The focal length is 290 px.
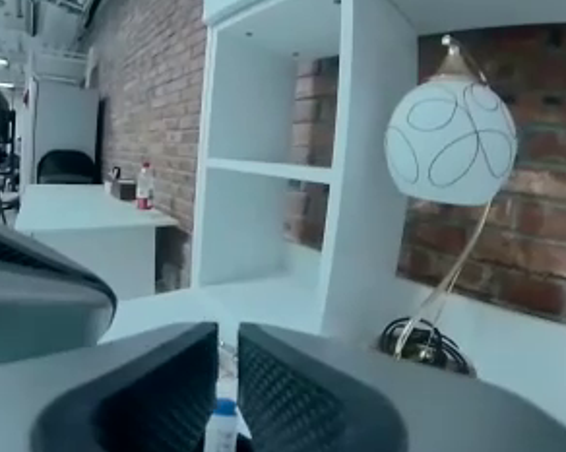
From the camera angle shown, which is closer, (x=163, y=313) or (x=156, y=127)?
(x=163, y=313)

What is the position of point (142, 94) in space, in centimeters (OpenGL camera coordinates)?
(-79.0, 74.2, -142.5)

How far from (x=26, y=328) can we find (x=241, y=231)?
51.6cm

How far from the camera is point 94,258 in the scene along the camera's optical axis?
939 mm

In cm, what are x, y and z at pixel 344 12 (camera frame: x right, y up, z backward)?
(7.7, 23.4, -27.7)

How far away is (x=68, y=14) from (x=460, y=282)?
4083mm

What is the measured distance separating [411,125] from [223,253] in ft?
1.354

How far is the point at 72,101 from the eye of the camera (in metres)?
1.781

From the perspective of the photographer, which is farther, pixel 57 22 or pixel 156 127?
pixel 57 22

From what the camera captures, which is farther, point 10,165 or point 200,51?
point 10,165

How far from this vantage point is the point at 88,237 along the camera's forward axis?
2.946ft

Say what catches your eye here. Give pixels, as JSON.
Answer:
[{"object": "blue cap", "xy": [223, 408]}]

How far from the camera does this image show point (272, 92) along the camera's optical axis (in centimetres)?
55.4

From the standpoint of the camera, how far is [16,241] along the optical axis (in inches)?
3.31

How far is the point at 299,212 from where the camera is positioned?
0.749 metres

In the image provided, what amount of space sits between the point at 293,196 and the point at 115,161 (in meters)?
1.664

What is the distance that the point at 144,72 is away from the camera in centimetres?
139.1

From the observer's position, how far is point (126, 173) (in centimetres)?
166.6
